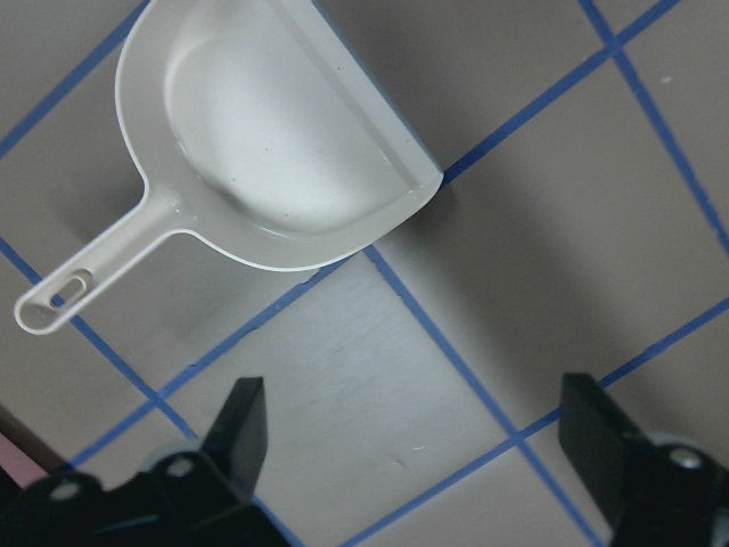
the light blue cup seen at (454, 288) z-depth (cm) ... light blue cup not visible
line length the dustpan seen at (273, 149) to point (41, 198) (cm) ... 20.0
